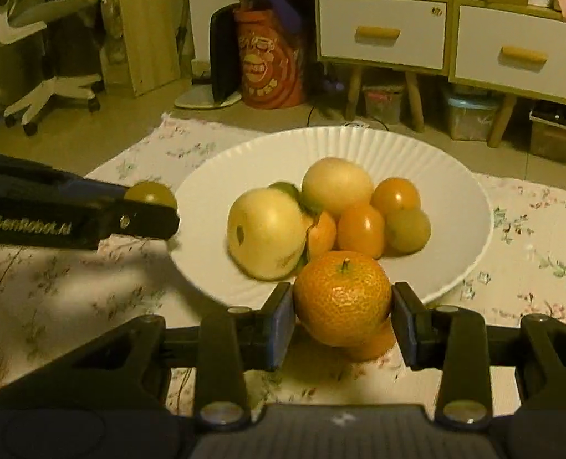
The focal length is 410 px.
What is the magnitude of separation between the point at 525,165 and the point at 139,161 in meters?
0.966

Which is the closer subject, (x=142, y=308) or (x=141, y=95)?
(x=142, y=308)

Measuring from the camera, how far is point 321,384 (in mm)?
206

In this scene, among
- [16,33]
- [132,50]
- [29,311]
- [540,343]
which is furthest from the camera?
[132,50]

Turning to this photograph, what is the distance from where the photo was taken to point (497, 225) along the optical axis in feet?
0.924

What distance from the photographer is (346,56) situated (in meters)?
1.102

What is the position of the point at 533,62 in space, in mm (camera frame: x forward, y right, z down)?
(826, 613, -412)

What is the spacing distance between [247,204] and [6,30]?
5.396 ft

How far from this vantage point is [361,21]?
101.3 centimetres

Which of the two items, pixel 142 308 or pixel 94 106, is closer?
pixel 142 308

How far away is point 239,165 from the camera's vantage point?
0.326 metres

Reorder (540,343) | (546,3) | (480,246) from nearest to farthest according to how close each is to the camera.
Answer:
(540,343), (480,246), (546,3)

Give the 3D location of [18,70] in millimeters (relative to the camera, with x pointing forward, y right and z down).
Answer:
(1662, -1381, -753)

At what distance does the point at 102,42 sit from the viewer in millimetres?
1671

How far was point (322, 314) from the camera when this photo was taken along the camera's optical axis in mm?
137

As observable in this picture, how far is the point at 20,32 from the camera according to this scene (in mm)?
1263

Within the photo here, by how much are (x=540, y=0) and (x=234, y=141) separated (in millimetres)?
948

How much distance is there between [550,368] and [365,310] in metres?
0.079

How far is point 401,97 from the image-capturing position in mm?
1136

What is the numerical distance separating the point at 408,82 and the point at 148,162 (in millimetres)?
896

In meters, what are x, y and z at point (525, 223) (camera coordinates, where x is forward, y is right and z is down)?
(0.279, 0.186, -0.002)

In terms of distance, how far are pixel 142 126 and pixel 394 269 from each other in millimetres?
1383

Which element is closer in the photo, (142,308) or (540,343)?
(540,343)
